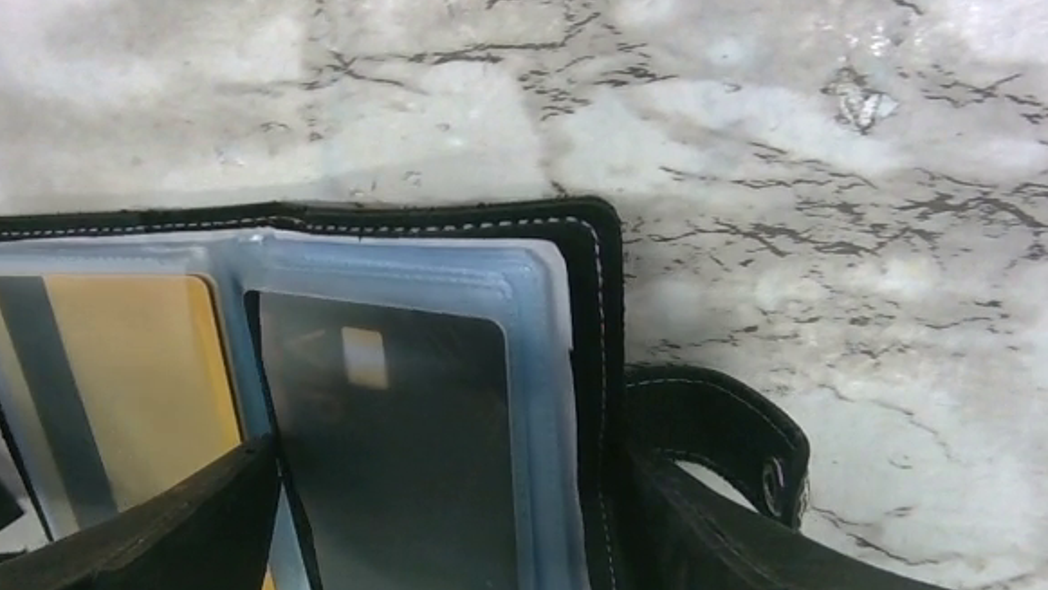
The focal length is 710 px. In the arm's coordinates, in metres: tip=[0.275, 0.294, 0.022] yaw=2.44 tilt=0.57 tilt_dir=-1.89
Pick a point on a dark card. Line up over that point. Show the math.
Dark card: pixel (388, 397)
Spot straight below the gripper: (448, 458)
Error right in the image: about -0.008 m
Error up in the image: about 0.018 m
Image right, in the arm's axes = (cos(yaw), sin(yaw)) = (cos(2.44), sin(2.44)) = (-0.764, 0.645)
Image up, in the arm's axes = (-sin(yaw), cos(yaw)) = (-0.645, -0.764)
Move = error right * image right + error up * image up = -0.008 * (-0.764, 0.645) + 0.018 * (-0.645, -0.764) = (-0.005, -0.019) m
Goal = tip + move = (0.275, 0.294) + (-0.005, -0.019) = (0.270, 0.275) m
Distance to move = sqrt((-0.005)^2 + (-0.019)^2) = 0.01965 m
Lined up before the move (within 0.02 m)? 0.01965 < 0.02, so yes
